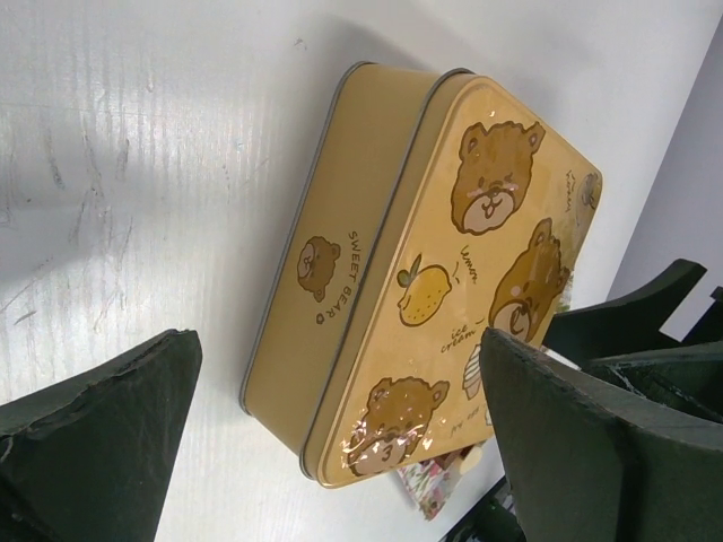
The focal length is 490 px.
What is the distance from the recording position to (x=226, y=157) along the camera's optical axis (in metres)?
0.174

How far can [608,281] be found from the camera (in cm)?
72.8

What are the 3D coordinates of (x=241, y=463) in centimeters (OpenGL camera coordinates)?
(-6.2, -9.8, -24.6)

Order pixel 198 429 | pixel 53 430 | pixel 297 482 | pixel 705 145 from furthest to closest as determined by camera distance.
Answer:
pixel 705 145, pixel 297 482, pixel 198 429, pixel 53 430

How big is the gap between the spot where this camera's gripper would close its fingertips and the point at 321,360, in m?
0.048

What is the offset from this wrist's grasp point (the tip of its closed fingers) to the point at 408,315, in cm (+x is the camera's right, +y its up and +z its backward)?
(2.7, 0.2, -5.4)

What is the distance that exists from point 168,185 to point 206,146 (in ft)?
0.062

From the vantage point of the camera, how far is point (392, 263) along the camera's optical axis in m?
0.179

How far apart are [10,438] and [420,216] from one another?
14.7cm

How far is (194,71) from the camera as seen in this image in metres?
0.154

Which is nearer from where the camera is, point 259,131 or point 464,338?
point 259,131

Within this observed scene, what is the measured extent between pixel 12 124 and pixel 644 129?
621 mm

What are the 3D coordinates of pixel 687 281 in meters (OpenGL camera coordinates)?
(0.212, -0.007, -0.325)

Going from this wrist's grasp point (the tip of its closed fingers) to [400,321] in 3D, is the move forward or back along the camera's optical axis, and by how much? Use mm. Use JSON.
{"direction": "forward", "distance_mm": 50}

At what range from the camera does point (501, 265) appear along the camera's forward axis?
245 millimetres

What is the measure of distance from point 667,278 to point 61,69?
0.355 m

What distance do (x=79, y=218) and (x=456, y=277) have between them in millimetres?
151

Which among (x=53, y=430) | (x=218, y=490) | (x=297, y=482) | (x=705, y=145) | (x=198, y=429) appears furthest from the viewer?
(x=705, y=145)

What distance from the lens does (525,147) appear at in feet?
0.728

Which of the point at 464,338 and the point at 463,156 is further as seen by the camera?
the point at 464,338

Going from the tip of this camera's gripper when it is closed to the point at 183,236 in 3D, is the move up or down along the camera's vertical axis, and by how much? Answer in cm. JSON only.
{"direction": "up", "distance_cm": 3.2}

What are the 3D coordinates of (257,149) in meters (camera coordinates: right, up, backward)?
(-0.039, 0.046, -0.183)

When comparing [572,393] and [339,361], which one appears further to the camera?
[339,361]

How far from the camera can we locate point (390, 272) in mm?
180

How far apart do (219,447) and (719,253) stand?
2.682 feet

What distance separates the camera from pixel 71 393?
0.090 metres

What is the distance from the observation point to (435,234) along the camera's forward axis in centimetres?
19.7
